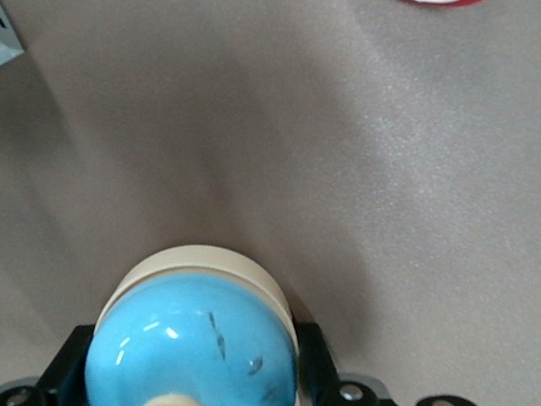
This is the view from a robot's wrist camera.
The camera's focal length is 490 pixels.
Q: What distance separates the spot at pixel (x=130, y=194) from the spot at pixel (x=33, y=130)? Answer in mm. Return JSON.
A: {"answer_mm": 36}
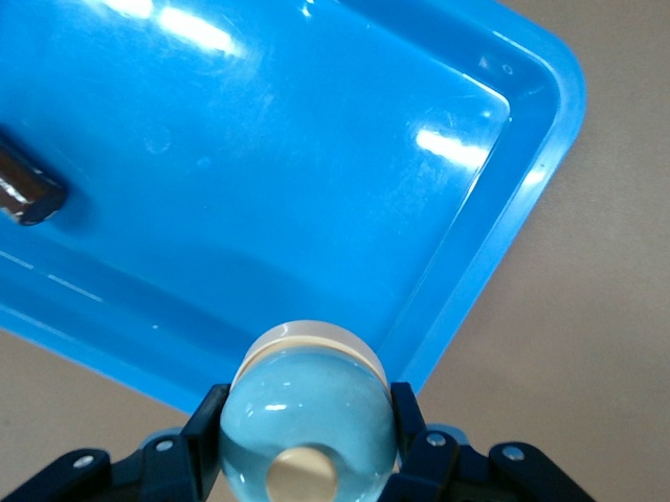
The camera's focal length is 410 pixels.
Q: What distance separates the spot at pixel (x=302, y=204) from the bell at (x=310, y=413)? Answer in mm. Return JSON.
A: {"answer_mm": 142}
